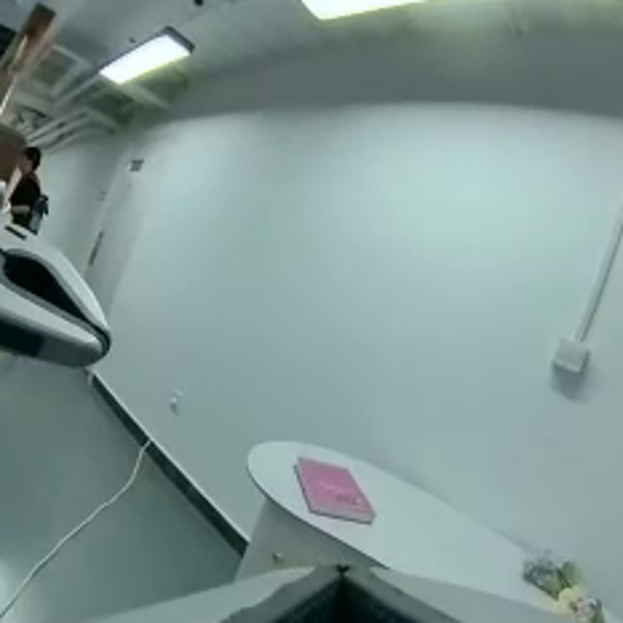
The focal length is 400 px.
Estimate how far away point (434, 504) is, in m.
1.20
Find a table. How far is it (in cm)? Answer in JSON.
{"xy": [399, 514], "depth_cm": 103.3}
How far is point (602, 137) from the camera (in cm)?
111.5
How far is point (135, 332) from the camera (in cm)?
239.4
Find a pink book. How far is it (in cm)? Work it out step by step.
Pixel: (332, 493)
Edge pixels: (297, 482), (367, 497)
Size in the image = sqrt((367 - 297)**2 + (497 - 482)**2) = 72 px
True size ~ 18.0 cm
Distance from the camera = focal length * true size / size in the image = 400 * 18.0 / 72 = 100.0 cm
